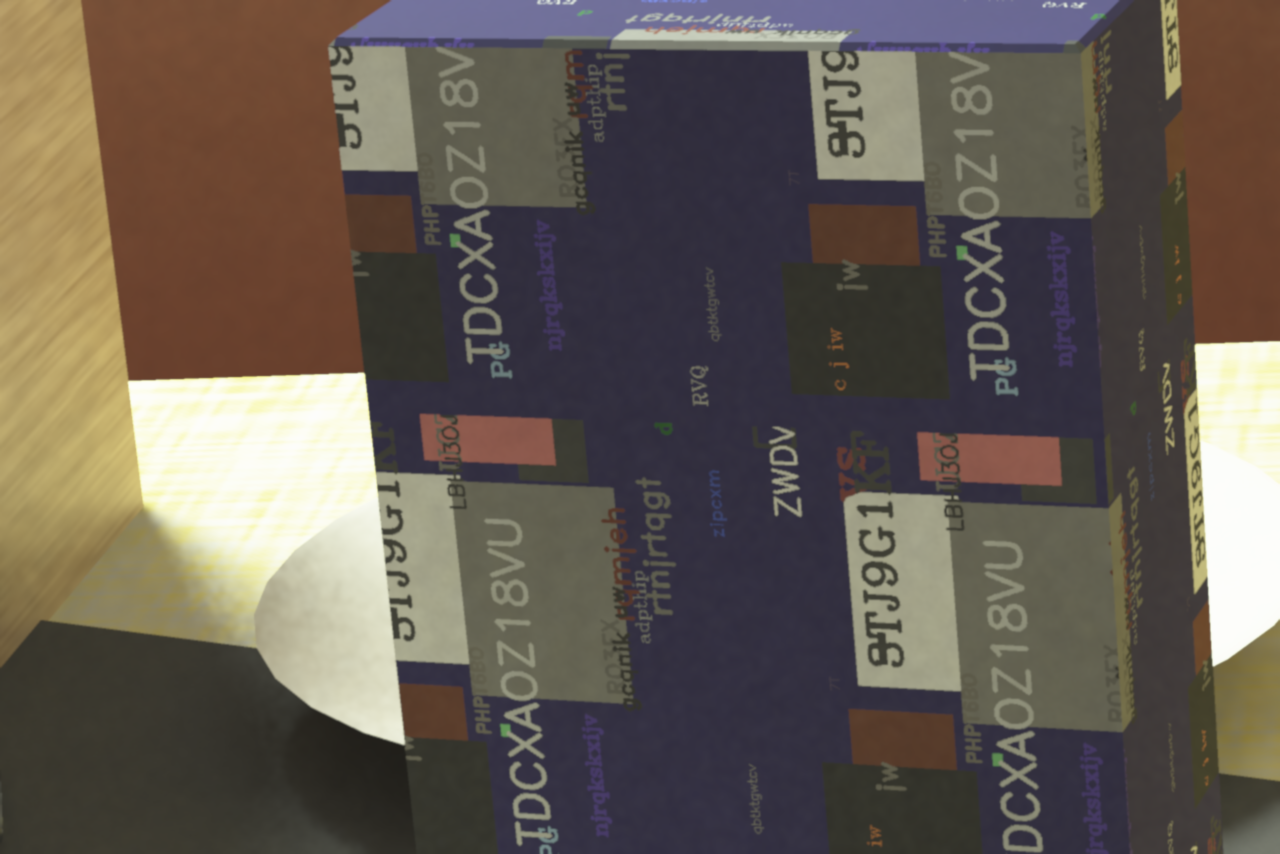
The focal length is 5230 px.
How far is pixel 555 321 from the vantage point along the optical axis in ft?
1.895

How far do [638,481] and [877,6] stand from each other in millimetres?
59

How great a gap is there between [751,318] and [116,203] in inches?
27.10

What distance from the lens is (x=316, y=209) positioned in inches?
48.63

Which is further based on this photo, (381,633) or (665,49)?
(381,633)

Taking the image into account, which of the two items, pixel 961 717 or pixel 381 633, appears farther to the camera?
pixel 381 633

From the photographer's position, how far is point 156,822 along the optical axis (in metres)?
0.832

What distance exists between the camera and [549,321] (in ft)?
1.896

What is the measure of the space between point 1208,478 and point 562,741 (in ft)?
1.033

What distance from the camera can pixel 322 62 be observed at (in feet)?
4.012

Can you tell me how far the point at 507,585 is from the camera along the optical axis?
1.939ft

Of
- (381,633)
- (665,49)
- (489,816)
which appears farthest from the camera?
(381,633)

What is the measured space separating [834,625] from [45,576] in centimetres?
37.2

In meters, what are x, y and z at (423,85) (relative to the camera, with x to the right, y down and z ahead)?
(-0.024, -0.037, 0.574)

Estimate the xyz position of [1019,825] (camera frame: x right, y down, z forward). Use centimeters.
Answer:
(4.2, 4.4, 57.9)

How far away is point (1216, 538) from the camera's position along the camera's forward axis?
0.871 metres

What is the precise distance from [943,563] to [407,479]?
0.208 feet

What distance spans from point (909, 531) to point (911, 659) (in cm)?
1.5

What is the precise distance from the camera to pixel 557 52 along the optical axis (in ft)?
1.859

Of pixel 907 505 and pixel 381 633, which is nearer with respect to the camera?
pixel 907 505

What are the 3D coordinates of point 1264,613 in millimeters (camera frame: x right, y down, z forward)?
(99, 29, 825)

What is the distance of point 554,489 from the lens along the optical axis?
585 mm

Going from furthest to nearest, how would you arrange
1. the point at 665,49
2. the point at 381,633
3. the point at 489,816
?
the point at 381,633, the point at 489,816, the point at 665,49
